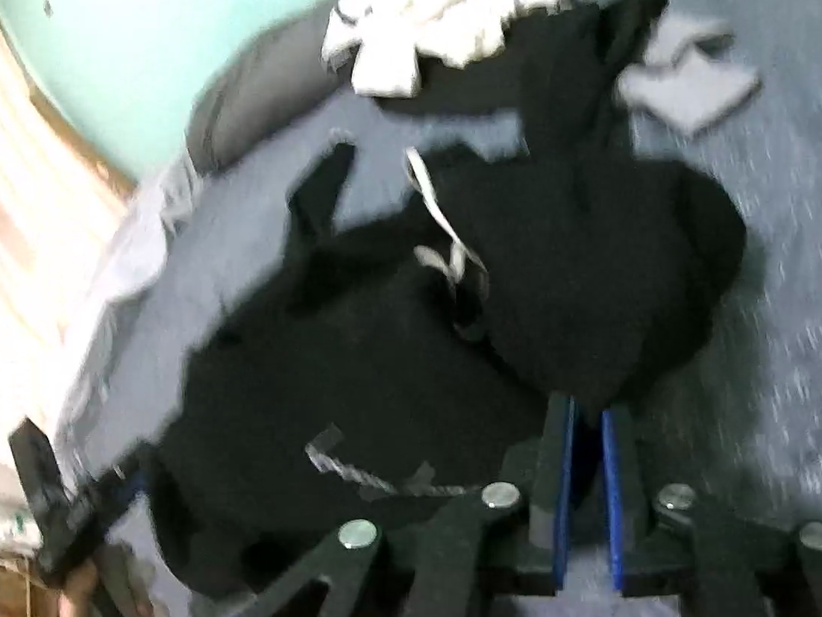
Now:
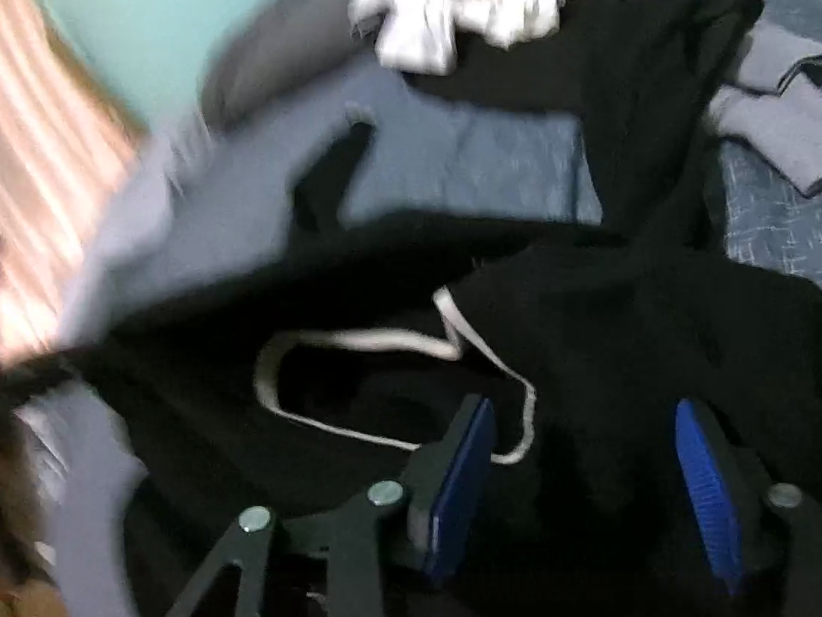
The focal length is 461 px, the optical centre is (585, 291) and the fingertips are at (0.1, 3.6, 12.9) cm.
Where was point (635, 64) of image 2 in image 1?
[561, 64]
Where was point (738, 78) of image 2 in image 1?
[643, 60]
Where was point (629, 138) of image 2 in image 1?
[552, 117]
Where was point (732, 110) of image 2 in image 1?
[635, 85]
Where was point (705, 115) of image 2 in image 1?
[614, 93]
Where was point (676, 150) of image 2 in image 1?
[587, 121]
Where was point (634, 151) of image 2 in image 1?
[555, 125]
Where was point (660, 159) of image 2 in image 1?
[578, 131]
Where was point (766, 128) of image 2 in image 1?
[660, 94]
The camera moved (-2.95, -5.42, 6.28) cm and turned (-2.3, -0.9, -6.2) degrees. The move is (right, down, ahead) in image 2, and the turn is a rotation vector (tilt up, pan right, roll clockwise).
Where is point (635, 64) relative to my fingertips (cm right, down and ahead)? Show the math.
Match in image 1: (561, 64)
Lens distortion: too large to triangulate
Depth ≈ 30.3 cm
Right of the camera ≈ 3.7 cm
Down from the camera ≈ -16.4 cm
Offset = (right, down, depth) - fingertips = (3.7, -16.4, 30.3) - (0.1, 3.6, 12.9) = (3.6, -20.0, 17.4) cm
Between the fingers? no
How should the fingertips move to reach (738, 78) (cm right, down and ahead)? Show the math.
Match in image 1: (643, 60)
Lens distortion: too large to triangulate
Depth ≈ 27.1 cm
Right of the camera ≈ 10.2 cm
Down from the camera ≈ -14.2 cm
Offset = (right, down, depth) - fingertips = (10.2, -14.2, 27.1) - (0.1, 3.6, 12.9) = (10.1, -17.8, 14.2) cm
Between the fingers? no
